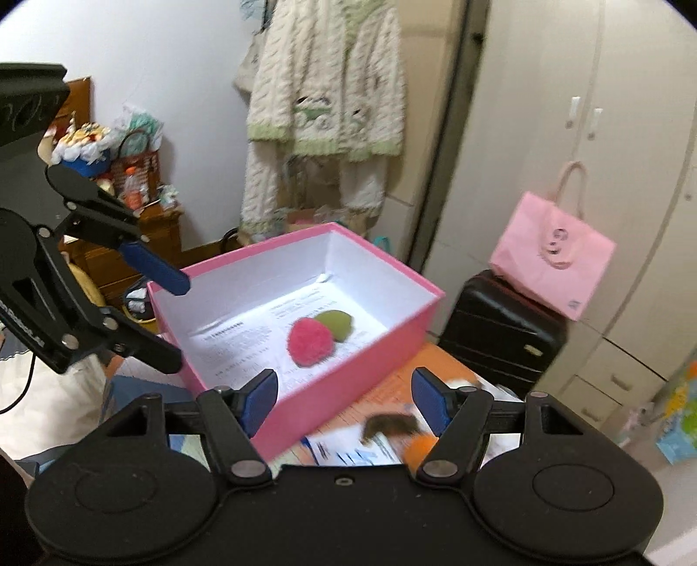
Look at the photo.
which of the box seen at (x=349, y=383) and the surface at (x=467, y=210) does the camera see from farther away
the surface at (x=467, y=210)
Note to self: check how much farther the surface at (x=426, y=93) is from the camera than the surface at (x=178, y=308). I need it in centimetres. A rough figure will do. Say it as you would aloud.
sixty-three centimetres
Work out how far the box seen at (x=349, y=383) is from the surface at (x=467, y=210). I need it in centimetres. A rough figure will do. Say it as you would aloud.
eighty-eight centimetres
